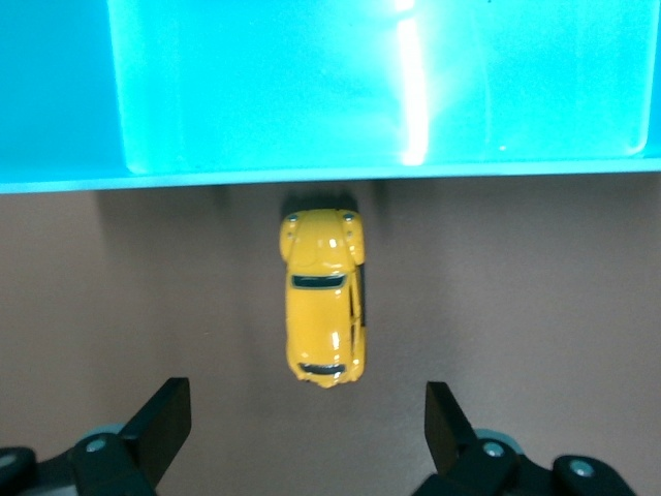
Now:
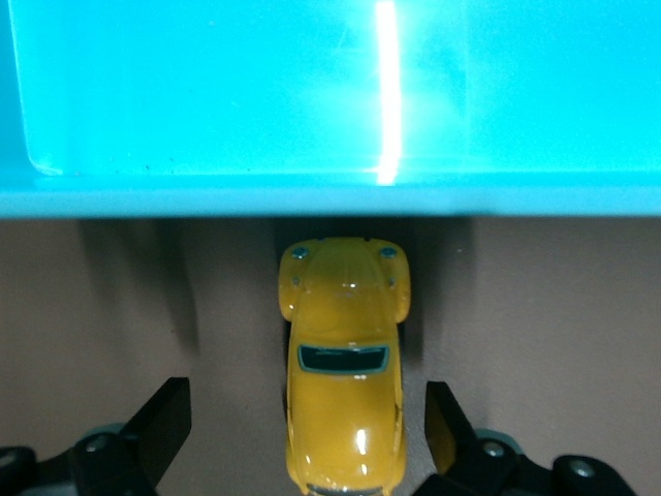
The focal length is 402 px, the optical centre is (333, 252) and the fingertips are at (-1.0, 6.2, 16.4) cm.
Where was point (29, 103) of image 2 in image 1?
[126, 130]
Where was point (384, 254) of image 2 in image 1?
[346, 218]
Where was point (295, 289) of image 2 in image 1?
[290, 241]
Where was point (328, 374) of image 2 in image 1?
[308, 291]
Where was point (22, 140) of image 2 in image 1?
[122, 153]
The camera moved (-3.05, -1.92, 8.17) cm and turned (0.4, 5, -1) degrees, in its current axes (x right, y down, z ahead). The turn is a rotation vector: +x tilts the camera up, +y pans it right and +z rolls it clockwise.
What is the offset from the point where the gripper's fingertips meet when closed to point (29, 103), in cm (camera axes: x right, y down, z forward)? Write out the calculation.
In image 1: (126, 130)
Lens distortion: small
Corrected for the turn = (126, 130) rotated by (-0.4, -5, 1) degrees = (82, 123)
Shift in x = 82 - 29 = 53 px
Pixels from centre = 82 - 333 = -251 px
Depth = (focal length · move right - pixels from centre · move ahead) / shift = (402 · (-3.05) - (-251) · 8.17) / 53 = (-1226.1 - (-2050.67)) / 53 = 824.57 / 53 = 15.6 cm
Right of the camera ≈ -12.0 cm
Down from the camera ≈ -5.8 cm
From the fingertips = (right, down, depth) - fingertips = (-12.0, -5.8, 15.6) - (-1.0, 6.2, 16.4) = (-11.0, -12.0, -0.8) cm
Between the fingers? no
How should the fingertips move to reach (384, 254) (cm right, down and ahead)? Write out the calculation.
In image 1: (346, 218)
Lens distortion: small
Corrected for the turn = (346, 218) rotated by (-0.4, -5, 1) degrees = (311, 221)
Shift in x = 311 - 384 = -73 px
Pixels from centre = 311 - 333 = -22 px
Depth = (focal length · move right - pixels from centre · move ahead) / shift = (402 · (-3.05) - (-22) · 8.17) / (-73) = (-1226.1 - (-179.74)) / (-73) = -1046.36 / (-73) = 14.3 cm
Right of the camera = (x - centre x) · depth / focal length = (384 - 333) · 14.3 / 402 = 1.8 cm
Down from the camera = (y - centre y) · depth / focal length = (254 - 252) · 14.3 / 402 = 0.1 cm
From the fingertips = (right, down, depth) - fingertips = (1.8, 0.1, 14.3) - (-1.0, 6.2, 16.4) = (2.8, -6.1, -2.1) cm
Between the fingers? no
